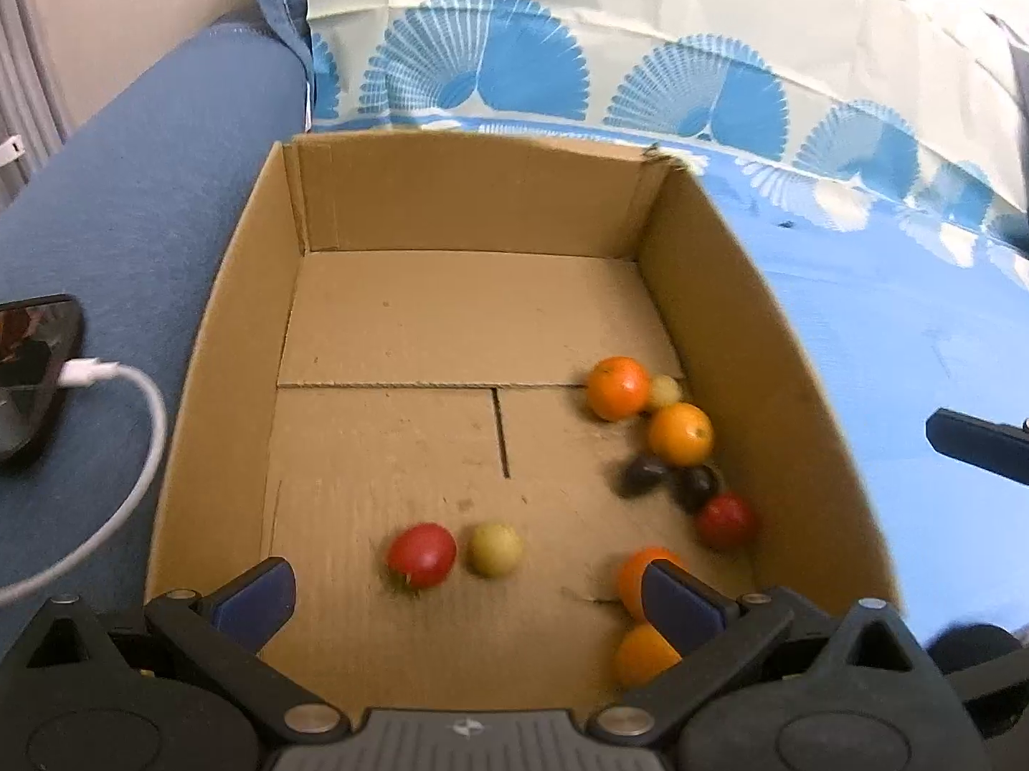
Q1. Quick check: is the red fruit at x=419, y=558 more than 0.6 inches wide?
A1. yep

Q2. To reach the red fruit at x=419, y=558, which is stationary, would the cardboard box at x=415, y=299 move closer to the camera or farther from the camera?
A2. closer

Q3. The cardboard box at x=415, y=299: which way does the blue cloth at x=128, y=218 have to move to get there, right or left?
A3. right

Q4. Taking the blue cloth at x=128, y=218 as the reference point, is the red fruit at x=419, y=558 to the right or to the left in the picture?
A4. right

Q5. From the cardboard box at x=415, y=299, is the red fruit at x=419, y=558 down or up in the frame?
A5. down

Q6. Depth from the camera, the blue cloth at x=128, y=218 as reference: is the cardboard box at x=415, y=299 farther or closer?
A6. farther

